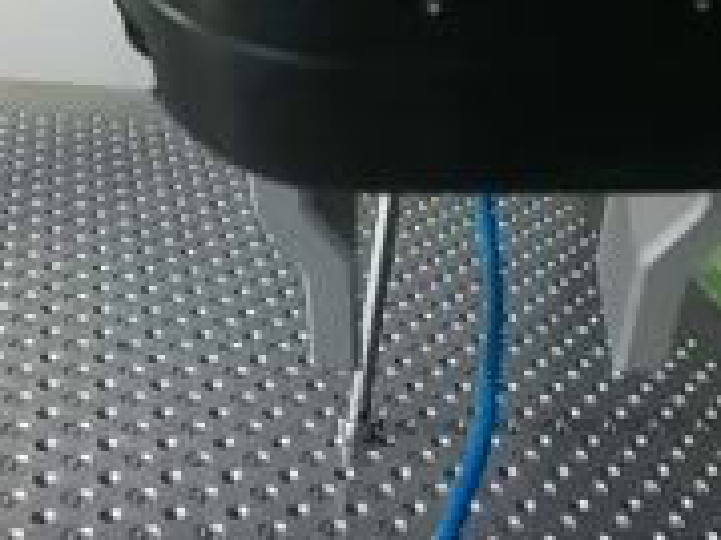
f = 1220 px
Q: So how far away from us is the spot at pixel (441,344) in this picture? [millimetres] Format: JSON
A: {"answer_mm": 520}
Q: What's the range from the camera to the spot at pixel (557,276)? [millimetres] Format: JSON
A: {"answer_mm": 603}
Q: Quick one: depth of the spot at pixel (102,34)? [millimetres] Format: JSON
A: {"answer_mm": 1221}
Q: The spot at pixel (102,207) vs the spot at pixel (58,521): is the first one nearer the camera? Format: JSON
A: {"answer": false}
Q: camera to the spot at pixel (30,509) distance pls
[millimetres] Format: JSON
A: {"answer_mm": 384}
